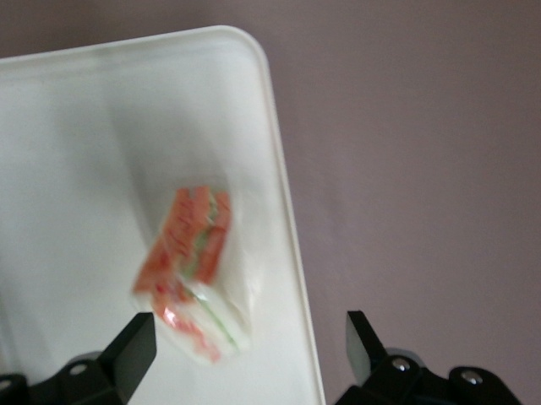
**As viewed from the wrist camera, by how much is the sandwich at (197, 268) above or below the gripper's line? Roughly is fine.**
Up 1cm.

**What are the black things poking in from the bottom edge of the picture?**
They look like the fingers of a gripper.

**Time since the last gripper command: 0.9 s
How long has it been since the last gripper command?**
0.9 s

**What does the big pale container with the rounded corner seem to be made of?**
Probably plastic

**distance left right from fingers to the sandwich at (197, 268)? Roughly is fine.**
Left 4cm.

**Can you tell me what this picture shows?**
A wrapped item with red, white and green layers, looking like a sandwich, lies in a white tray on a brownish-mauve surface, with black gripper fingers at the bottom edge.

